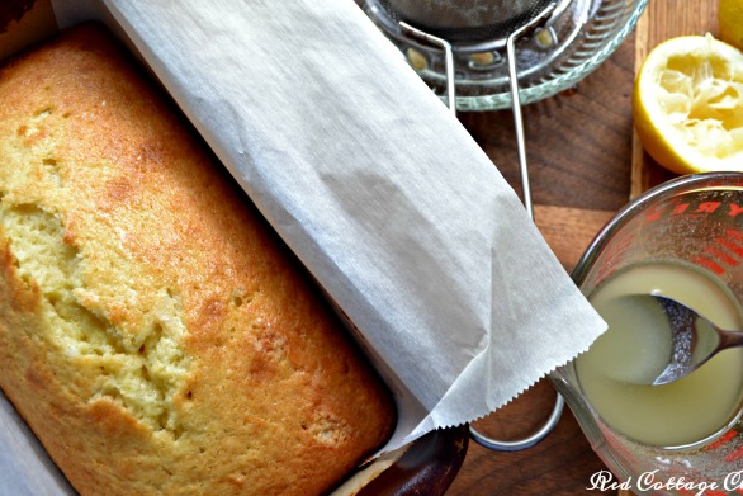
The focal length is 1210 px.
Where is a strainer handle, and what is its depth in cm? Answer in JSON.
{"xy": [523, 440], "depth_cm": 46.2}
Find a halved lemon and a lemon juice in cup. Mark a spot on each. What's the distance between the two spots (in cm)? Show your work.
Halved lemon: pixel (704, 107), depth: about 49.5 cm
Lemon juice in cup: pixel (652, 354), depth: about 45.7 cm
Difference in the image plane: about 10.1 cm
Depth difference = 49.5 - 45.7 = 3.8 cm
Total distance = sqrt(difference in the image plane^2 + depth difference^2) = sqrt(10.1^2 + 3.8^2) = 10.8 cm
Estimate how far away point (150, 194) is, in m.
0.404
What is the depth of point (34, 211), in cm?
40.0
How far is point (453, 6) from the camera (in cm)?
48.1
